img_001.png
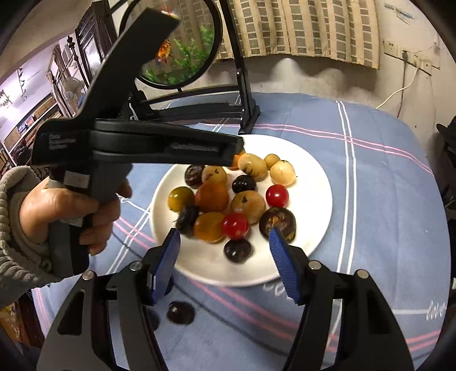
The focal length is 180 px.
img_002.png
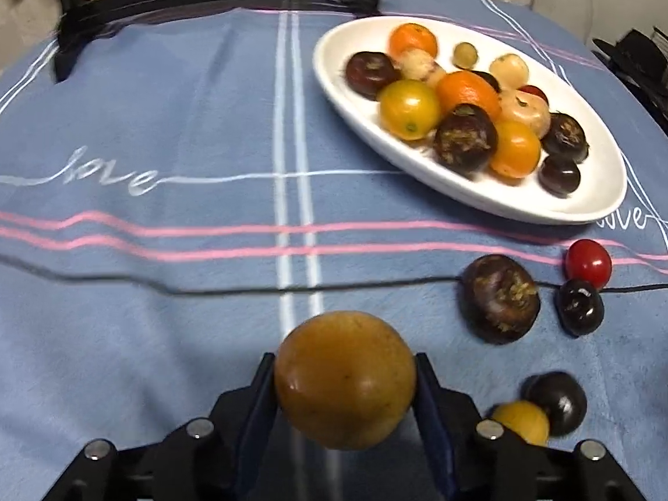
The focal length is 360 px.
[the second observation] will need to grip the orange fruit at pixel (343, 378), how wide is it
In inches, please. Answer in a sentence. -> The width across the orange fruit at pixel (343, 378) works out to 1.7 inches.
